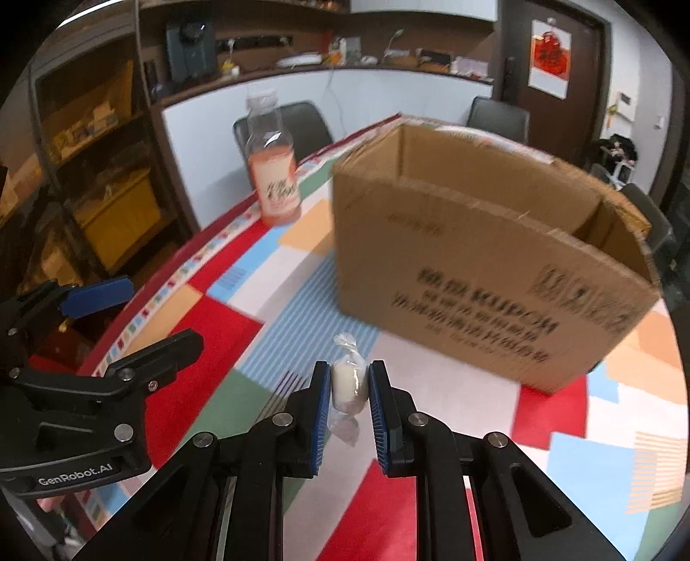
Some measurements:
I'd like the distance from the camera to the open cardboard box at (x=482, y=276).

about 14.4 centimeters

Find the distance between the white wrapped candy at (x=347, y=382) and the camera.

about 10.6 centimeters

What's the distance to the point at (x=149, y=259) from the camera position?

about 92.2 centimeters

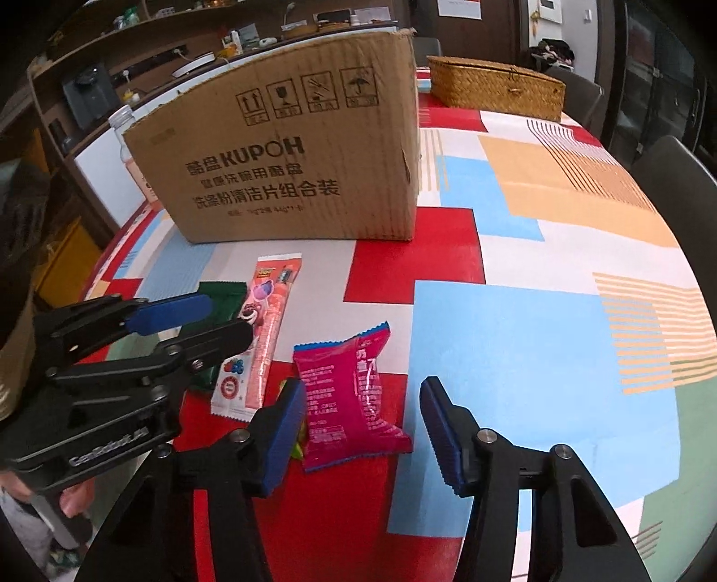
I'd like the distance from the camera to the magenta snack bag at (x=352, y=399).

about 11.9 centimeters

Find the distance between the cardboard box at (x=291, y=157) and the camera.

about 15.1 centimeters

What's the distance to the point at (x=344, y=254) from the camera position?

about 20.7 centimeters

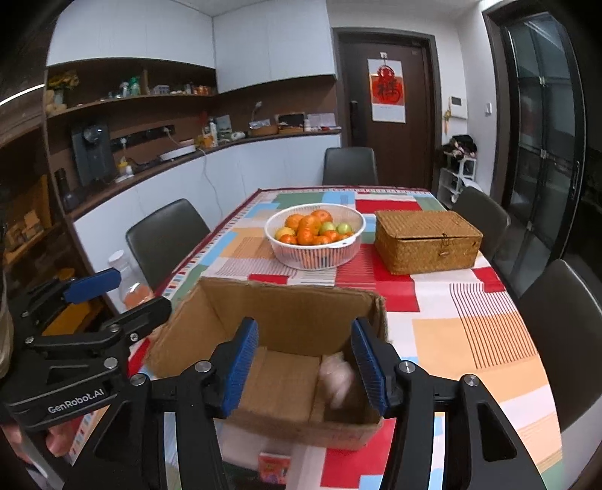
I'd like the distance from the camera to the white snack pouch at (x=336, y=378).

about 26.1 centimeters

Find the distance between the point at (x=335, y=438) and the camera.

about 15.9 centimeters

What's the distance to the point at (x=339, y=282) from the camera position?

about 49.3 centimeters

